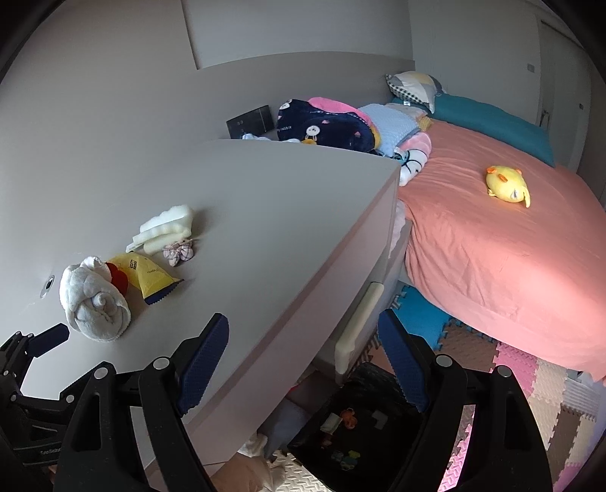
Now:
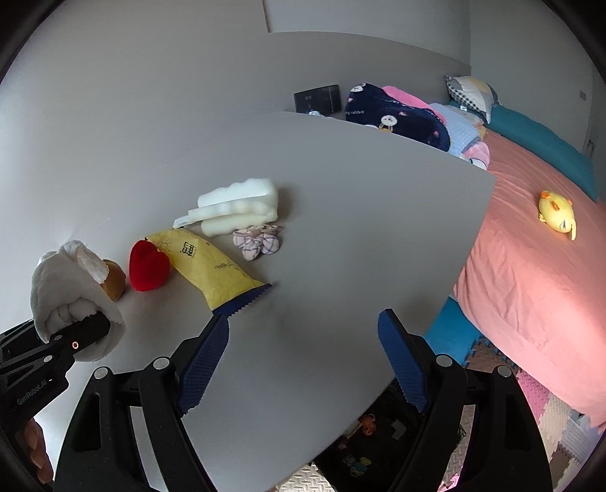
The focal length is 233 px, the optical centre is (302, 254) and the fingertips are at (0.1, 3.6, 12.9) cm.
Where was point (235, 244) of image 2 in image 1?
[164, 257]
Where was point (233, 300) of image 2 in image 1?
[158, 292]
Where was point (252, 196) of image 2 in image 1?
[173, 219]
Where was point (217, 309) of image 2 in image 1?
[147, 298]
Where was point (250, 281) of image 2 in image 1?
[170, 278]
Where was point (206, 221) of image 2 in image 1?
[146, 243]
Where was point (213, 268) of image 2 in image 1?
[146, 273]
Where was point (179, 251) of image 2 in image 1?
[128, 267]
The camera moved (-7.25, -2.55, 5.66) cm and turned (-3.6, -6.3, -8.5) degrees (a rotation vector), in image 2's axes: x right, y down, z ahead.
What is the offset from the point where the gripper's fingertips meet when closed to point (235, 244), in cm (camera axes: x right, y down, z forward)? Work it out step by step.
Same point in image 1: (164, 257)
Lens distortion: too large to triangulate
Estimated depth: about 19.5 cm
Right of the camera: about -5.8 cm
Down from the camera: about -0.8 cm
Offset = (right, down, depth) - fingertips = (-5.8, -0.8, 19.5) - (0.1, 3.6, 12.9) = (-5.9, -4.4, 6.6) cm
Between the fingers? no
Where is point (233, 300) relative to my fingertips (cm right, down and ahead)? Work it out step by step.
Same point in image 1: (158, 292)
Lens distortion: too large to triangulate
Estimated depth: about 14.6 cm
Right of the camera: about -4.5 cm
Down from the camera: about 3.0 cm
Offset = (right, down, depth) - fingertips = (-4.5, 3.0, 14.6) - (0.1, 3.6, 12.9) = (-4.6, -0.6, 1.7) cm
Between the fingers? no
